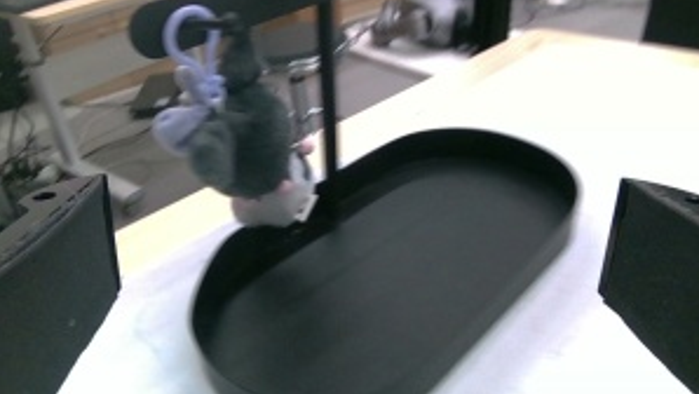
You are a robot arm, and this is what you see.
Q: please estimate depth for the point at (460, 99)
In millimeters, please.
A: 556 mm.
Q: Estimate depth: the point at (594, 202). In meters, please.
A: 0.395 m.
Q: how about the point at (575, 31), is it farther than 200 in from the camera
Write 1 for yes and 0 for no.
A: 0
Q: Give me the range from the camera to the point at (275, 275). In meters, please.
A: 0.345 m.
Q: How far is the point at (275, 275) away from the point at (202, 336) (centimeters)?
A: 7.2 cm.
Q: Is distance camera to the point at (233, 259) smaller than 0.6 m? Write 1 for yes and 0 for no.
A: 1
